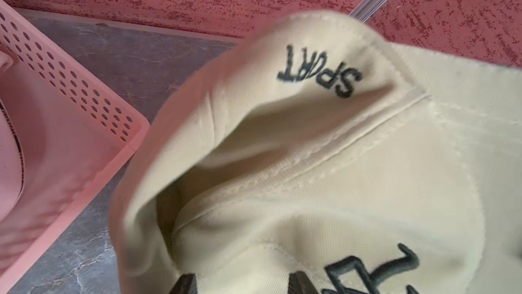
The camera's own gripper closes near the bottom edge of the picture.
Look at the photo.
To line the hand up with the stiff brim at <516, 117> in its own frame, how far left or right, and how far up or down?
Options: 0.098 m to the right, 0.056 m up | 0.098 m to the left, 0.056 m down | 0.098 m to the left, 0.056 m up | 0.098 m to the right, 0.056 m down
0.098 m to the right, 0.056 m up

